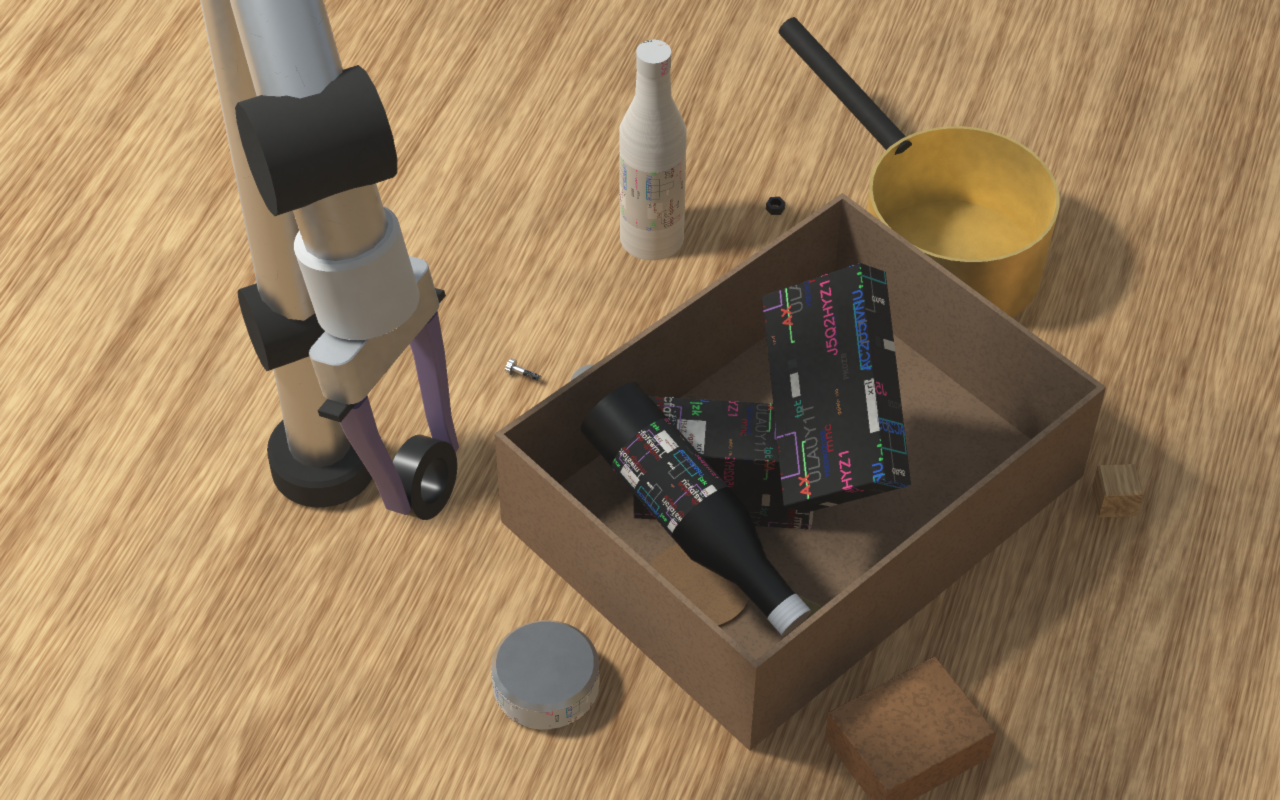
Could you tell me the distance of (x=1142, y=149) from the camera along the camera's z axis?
2175 millimetres

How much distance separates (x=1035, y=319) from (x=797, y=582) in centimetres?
37.1

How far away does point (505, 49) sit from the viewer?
7.426 feet

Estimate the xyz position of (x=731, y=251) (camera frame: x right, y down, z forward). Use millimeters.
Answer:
(85, -138, 2088)

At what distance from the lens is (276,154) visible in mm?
1270

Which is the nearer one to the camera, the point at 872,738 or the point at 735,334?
the point at 872,738

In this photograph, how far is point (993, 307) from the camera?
1885 mm

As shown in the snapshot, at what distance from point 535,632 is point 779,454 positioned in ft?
0.79

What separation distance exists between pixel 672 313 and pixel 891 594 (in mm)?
305

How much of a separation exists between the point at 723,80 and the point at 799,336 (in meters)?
0.52

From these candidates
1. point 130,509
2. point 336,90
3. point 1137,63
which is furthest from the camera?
point 1137,63

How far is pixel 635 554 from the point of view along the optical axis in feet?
5.65

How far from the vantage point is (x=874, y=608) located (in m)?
1.76

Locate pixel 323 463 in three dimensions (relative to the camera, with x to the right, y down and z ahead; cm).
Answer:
(-26.6, 5.3, 188.0)

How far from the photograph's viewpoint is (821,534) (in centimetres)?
188.0

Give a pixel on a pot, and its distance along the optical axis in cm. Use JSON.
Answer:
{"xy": [953, 191], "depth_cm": 211.7}

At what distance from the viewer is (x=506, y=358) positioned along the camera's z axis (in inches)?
78.94

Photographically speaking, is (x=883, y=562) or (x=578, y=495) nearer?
(x=883, y=562)
